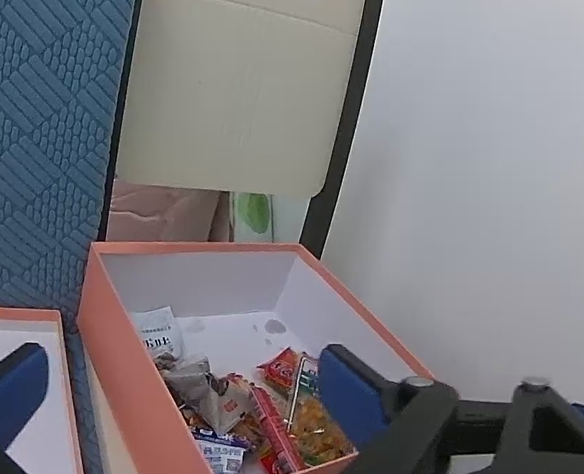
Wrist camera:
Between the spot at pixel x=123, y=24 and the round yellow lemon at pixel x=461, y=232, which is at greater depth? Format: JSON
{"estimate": null}
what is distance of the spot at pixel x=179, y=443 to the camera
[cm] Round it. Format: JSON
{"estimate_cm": 39}
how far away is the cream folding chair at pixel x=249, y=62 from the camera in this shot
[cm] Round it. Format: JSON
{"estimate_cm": 61}
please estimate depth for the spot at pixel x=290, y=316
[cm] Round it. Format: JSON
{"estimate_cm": 75}
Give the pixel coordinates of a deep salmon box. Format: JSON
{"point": [355, 309]}
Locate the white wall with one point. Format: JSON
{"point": [539, 140]}
